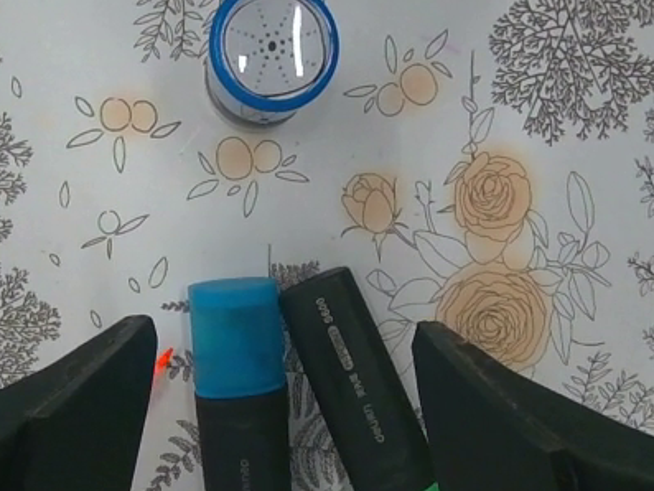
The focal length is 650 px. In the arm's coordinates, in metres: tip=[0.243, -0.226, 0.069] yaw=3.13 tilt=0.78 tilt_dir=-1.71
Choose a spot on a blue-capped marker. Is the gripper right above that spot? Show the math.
Blue-capped marker: pixel (238, 328)
Where the gripper would land: (268, 305)
Gap right in the image ≈ -0.008 m
Gap up in the image ≈ -0.006 m
Image right, in the arm's axes = (cos(yaw), sin(yaw)) = (cos(3.13), sin(3.13)) = (-1.000, 0.012)
Image up, in the arm's axes = (-sin(yaw), cos(yaw)) = (-0.012, -1.000)
Move = gap right · image right + gap up · image up = -0.008 · (-1.000, 0.012) + (-0.006) · (-0.012, -1.000) = (0.008, 0.006) m
Target = tip + move = (0.243, -0.226) + (0.008, 0.006) = (0.251, -0.220) m
Distance to move = √(0.008² + 0.006²) = 0.010 m
Lined up (within 0.02 m)? 0.010 < 0.02, so yes
